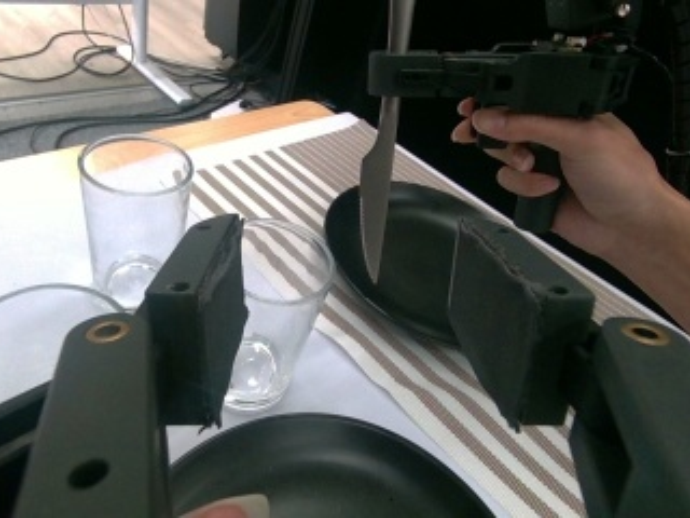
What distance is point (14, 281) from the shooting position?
307 millimetres

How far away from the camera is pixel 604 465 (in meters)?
0.069

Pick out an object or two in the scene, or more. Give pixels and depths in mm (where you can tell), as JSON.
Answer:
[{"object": "knife blade", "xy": [378, 184], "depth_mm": 301}, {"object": "low clear glass bowl", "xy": [14, 335]}]

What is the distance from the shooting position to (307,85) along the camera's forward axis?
1691 millimetres

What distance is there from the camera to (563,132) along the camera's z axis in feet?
0.846

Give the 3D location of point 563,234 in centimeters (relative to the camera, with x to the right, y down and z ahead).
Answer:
(14.2, -1.6, 31.2)

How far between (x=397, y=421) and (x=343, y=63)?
1.542m

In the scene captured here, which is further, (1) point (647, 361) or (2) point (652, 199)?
(2) point (652, 199)

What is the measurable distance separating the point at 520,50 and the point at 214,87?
1.913m

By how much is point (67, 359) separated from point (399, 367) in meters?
0.306

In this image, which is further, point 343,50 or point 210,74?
point 210,74

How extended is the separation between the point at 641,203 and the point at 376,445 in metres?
0.198

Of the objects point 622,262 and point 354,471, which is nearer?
point 354,471

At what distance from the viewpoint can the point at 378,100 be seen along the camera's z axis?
5.186 ft

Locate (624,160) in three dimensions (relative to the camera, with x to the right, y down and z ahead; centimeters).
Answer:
(15.0, -5.3, 25.9)

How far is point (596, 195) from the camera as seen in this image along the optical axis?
0.892 feet

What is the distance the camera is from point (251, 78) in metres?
1.920

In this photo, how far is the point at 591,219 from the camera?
0.291m
